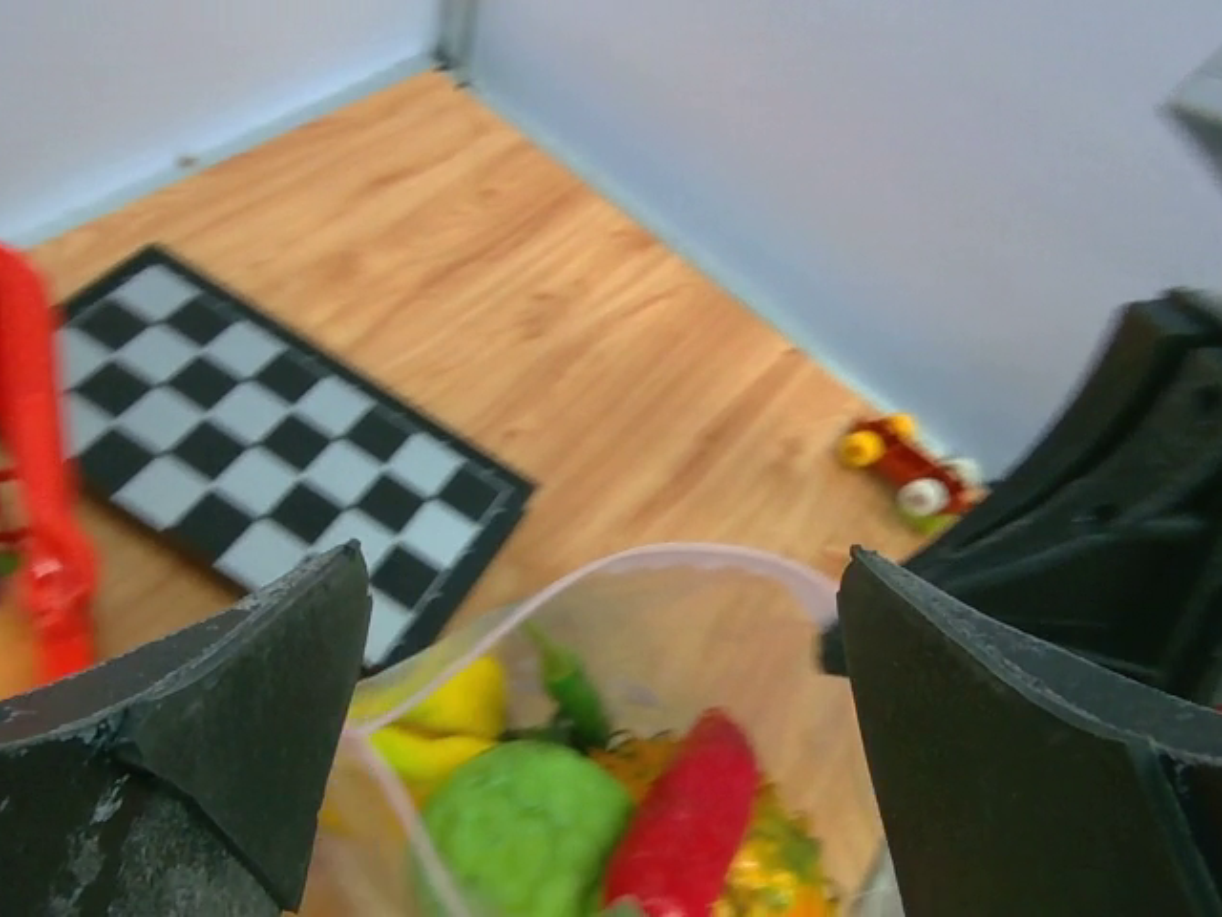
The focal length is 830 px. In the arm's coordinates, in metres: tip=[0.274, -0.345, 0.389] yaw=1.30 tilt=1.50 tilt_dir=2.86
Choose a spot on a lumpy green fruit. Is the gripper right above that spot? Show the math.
Lumpy green fruit: at (527, 816)
Where the gripper would land: (498, 753)
Gap right in the image ≈ 0.008 m
Gap up in the image ≈ -0.018 m
Image right, in the arm's axes = (cos(yaw), sin(yaw)) = (cos(1.30), sin(1.30)) = (0.267, 0.964)
Image up, in the arm's axes = (-sin(yaw), cos(yaw)) = (-0.964, 0.267)
Move = gap right * image right + gap up * image up = 0.008 * (0.267, 0.964) + (-0.018) * (-0.964, 0.267) = (0.019, 0.003) m
Goal = tip + move = (0.274, -0.345) + (0.019, 0.003) = (0.293, -0.342) m
Distance to move = sqrt(0.019^2 + 0.003^2) = 0.019 m
Lined up (within 0.02 m)? 0.019 < 0.02, so yes
